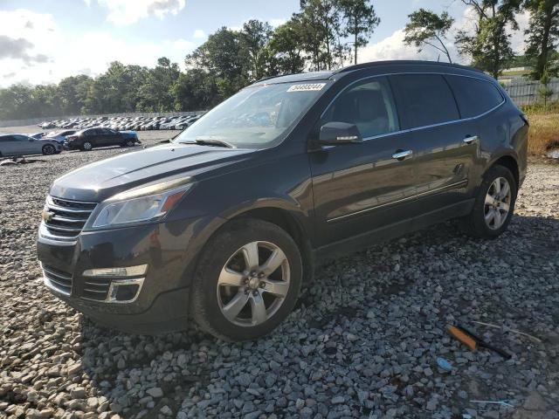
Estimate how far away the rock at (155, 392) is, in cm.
251.0
